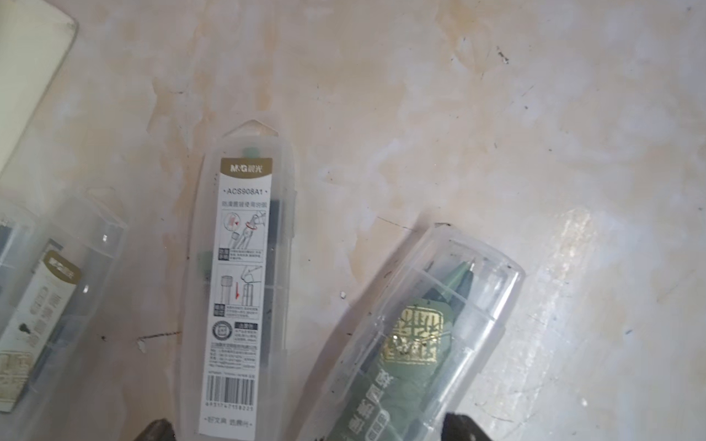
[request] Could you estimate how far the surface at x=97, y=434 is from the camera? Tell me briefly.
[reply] Looking through the camera, the surface at x=97, y=434 is about 16.0 cm away.
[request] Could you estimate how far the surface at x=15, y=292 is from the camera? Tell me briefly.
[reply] Looking through the camera, the surface at x=15, y=292 is about 16.1 cm away.
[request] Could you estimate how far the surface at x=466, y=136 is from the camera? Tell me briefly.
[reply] Looking through the camera, the surface at x=466, y=136 is about 18.0 cm away.
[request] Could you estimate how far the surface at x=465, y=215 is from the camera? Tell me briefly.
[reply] Looking through the camera, the surface at x=465, y=215 is about 17.4 cm away.
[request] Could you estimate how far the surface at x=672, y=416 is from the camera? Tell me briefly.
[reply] Looking through the camera, the surface at x=672, y=416 is about 15.9 cm away.
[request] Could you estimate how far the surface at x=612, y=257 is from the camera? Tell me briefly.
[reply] Looking through the camera, the surface at x=612, y=257 is about 17.0 cm away.
